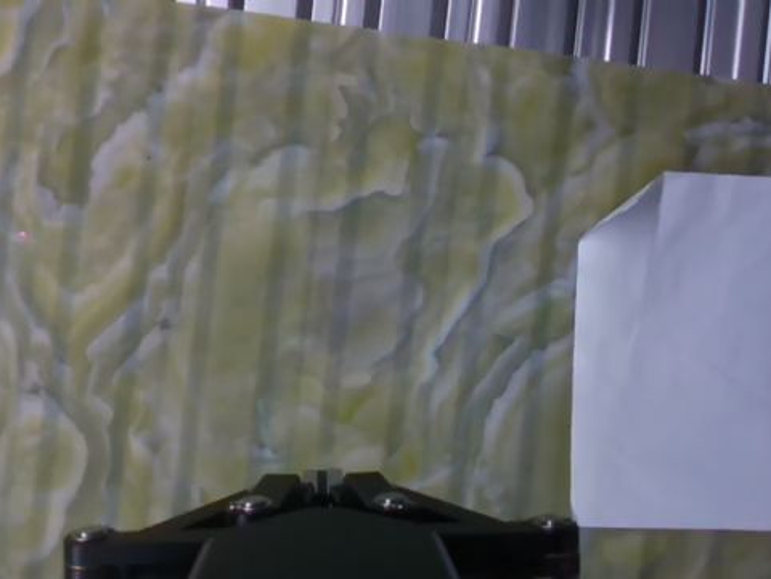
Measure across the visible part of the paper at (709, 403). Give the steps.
Physical size: about 20.9 cm
Edges: (709, 176), (709, 528)
Size in pixels = 528 - 176 = 352 px
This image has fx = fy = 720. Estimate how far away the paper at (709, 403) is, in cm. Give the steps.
Depth = focal length * physical size / size in pixels = 720 * 20.9 / 352 = 42.7 cm
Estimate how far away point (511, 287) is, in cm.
43.1
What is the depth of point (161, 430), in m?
0.423
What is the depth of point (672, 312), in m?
0.433
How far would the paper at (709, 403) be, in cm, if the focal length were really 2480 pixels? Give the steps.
Depth = focal length * physical size / size in pixels = 2480 * 20.9 / 352 = 147.2 cm
